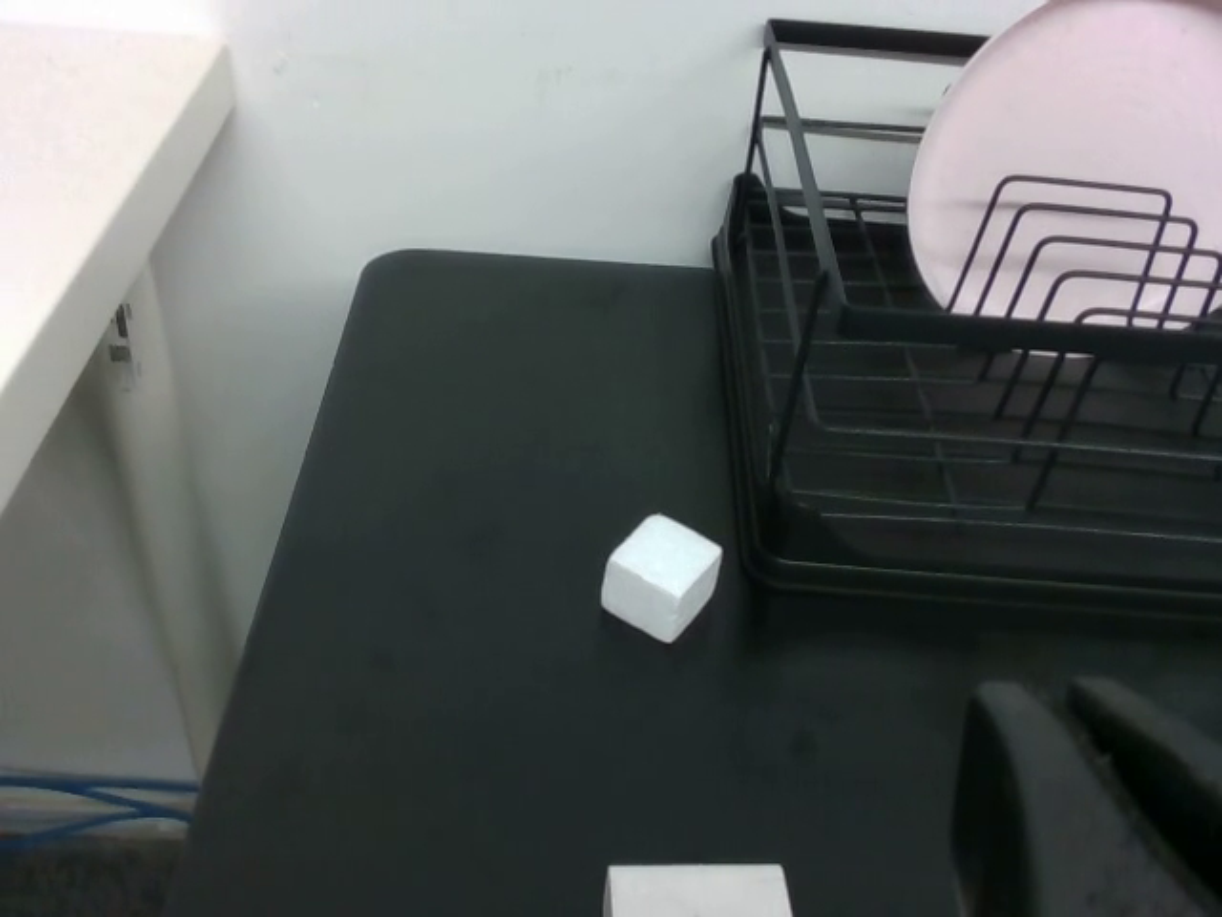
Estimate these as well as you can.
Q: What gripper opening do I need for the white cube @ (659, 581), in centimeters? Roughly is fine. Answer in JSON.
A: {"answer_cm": 5}
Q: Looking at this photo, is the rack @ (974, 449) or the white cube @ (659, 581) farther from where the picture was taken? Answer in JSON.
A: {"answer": "rack"}
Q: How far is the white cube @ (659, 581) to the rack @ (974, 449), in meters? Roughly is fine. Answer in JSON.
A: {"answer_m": 0.20}
